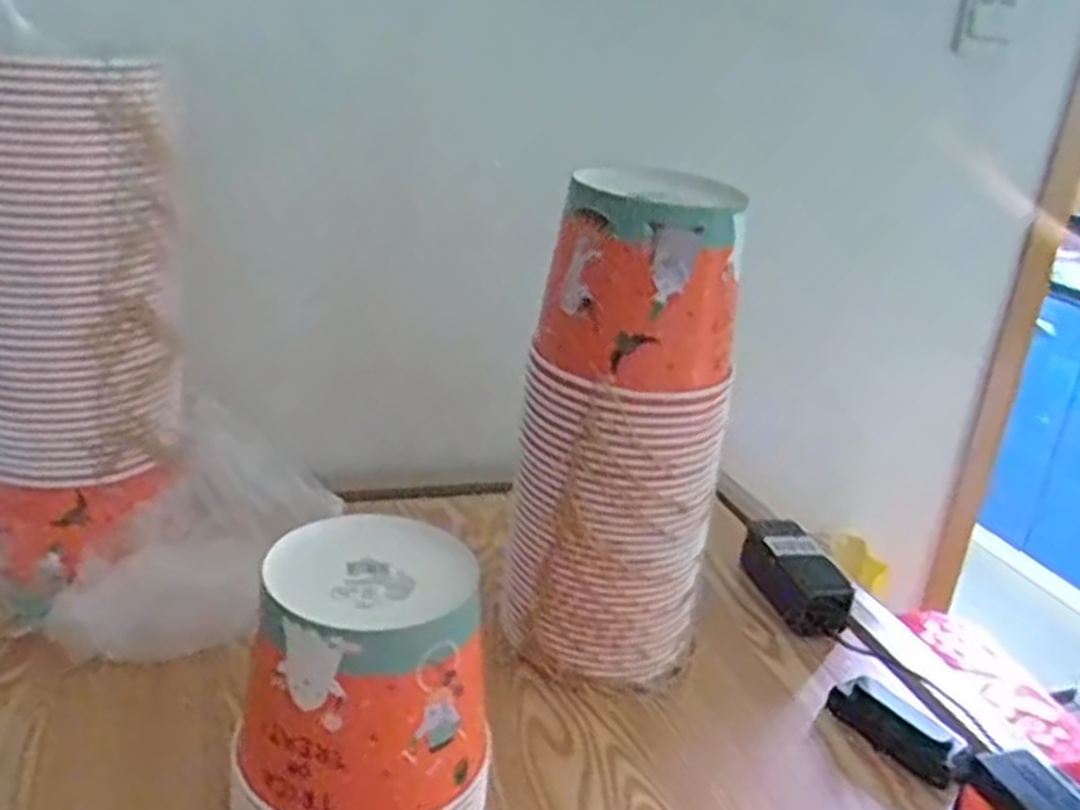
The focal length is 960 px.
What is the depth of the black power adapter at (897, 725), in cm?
74.4
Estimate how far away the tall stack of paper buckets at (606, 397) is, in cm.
75.8
